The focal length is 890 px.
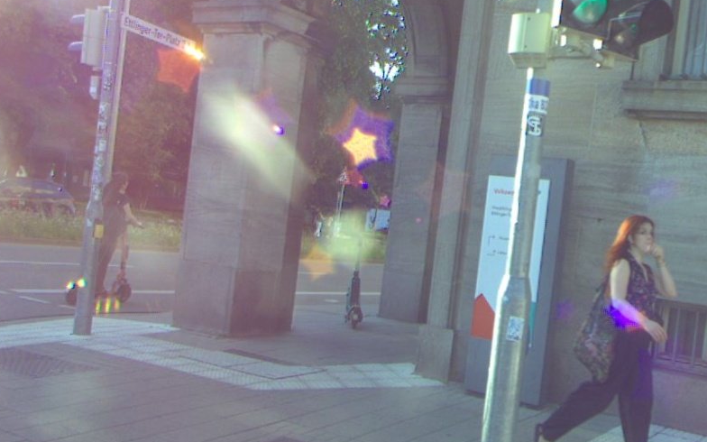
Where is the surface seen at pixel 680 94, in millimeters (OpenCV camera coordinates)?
(2516, -945, 6645)

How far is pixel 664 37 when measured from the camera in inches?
156

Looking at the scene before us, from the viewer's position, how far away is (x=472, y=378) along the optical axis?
726 cm

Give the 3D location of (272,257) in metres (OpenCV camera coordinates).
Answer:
(-0.86, 0.38, 9.90)

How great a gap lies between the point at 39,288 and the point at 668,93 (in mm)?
9810

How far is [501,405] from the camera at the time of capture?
23.2 feet

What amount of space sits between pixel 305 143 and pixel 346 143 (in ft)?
158

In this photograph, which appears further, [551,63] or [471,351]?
[471,351]

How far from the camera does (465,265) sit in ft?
25.7

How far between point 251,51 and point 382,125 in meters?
57.1

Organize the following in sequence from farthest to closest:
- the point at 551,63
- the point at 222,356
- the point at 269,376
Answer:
1. the point at 222,356
2. the point at 269,376
3. the point at 551,63

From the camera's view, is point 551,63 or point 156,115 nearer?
point 551,63

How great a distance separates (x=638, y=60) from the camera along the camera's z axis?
4.08 meters

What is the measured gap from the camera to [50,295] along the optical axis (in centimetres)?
1294

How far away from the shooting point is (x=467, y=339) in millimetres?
7742

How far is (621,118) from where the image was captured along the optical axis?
278 inches

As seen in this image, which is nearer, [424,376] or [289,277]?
[424,376]

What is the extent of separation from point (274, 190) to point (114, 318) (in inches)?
110

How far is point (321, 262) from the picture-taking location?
2712 centimetres

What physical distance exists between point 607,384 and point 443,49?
8.05 metres

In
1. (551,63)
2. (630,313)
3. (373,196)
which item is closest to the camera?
(551,63)

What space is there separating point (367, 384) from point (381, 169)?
51231 millimetres

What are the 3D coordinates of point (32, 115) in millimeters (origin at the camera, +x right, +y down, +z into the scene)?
(-13735, -4361, 40597)
